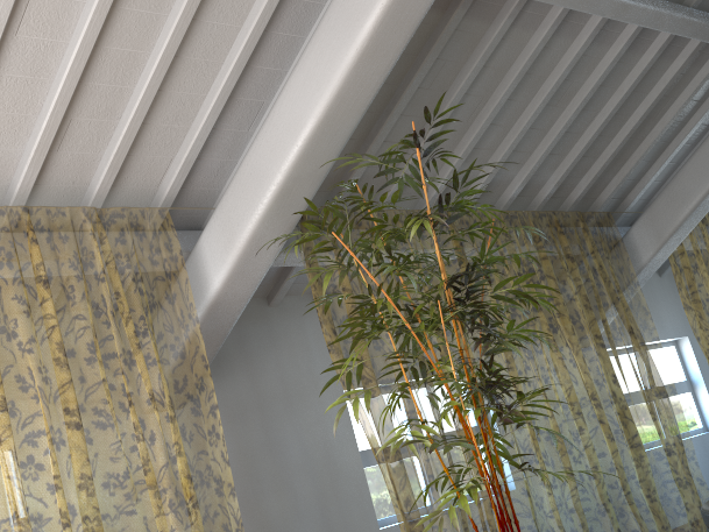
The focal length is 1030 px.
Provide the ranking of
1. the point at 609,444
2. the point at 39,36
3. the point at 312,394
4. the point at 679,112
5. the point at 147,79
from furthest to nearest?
the point at 609,444
the point at 679,112
the point at 312,394
the point at 147,79
the point at 39,36

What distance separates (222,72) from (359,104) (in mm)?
710

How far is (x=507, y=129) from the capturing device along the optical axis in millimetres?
6940

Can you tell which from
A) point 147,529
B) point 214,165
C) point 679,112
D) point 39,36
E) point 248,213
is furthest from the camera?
point 147,529

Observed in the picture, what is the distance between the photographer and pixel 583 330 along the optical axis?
11.8 metres

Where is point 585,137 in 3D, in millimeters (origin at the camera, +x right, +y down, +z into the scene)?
(1669, -932, 7555)

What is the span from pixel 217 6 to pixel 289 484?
308 cm

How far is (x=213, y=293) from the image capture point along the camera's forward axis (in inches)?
213

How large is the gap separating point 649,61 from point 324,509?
3743 millimetres

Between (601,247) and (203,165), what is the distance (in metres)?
7.88

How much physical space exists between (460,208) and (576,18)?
2.27 metres

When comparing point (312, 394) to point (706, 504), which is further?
point (312, 394)

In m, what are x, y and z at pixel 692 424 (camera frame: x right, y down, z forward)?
(3.25, 1.52, 10.21)

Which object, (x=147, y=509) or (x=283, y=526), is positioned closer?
(x=283, y=526)

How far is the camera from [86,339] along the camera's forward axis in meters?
10.4

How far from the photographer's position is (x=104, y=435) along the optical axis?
397 inches

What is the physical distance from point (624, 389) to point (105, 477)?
6056 mm

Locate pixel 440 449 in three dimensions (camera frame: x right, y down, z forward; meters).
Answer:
(0.80, 1.72, 9.81)

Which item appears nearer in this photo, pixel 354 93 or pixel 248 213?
pixel 354 93

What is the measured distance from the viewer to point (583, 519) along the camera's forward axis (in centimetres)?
1302

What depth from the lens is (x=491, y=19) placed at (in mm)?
5960

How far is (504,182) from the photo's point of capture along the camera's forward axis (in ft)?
24.4

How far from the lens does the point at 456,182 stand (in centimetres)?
464
